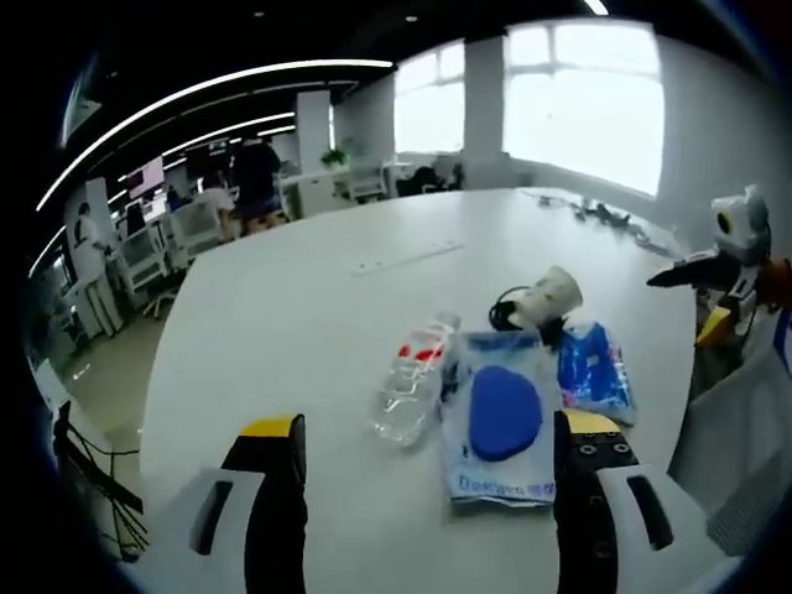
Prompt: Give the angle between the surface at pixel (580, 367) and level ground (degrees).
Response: 9 degrees.

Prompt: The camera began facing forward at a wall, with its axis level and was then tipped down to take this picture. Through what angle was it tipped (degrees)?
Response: 33 degrees.

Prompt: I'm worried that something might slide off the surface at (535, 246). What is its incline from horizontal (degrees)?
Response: 0 degrees.

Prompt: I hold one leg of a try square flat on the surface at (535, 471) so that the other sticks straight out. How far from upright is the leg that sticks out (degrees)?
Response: 3 degrees.

